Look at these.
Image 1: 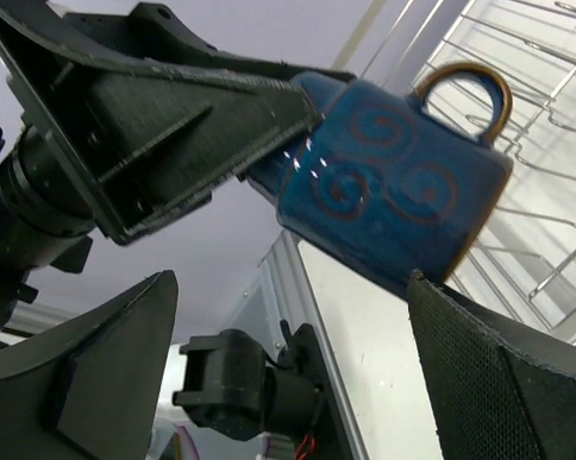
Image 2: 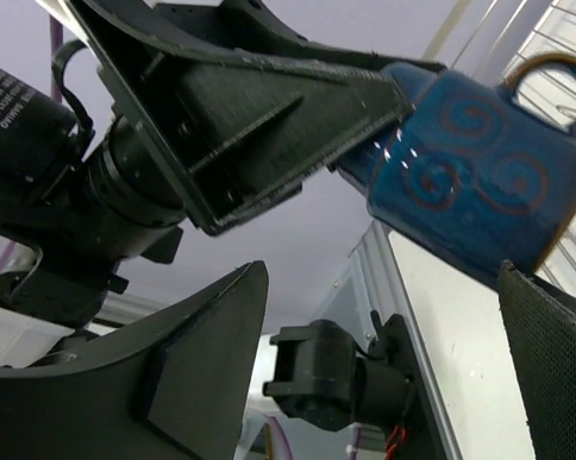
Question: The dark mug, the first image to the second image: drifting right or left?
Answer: right

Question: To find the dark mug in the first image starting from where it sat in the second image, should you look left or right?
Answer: left

